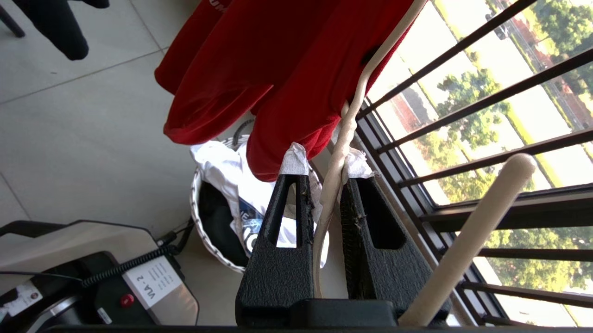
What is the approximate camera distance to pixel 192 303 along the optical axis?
0.753m

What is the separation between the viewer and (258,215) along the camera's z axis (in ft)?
2.407

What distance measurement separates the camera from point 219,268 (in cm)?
104.3

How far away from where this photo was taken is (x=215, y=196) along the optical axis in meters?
0.772

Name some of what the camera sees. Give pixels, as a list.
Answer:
- thin white hanger (345, 129)
- basket (204, 231)
- tiled floor (83, 120)
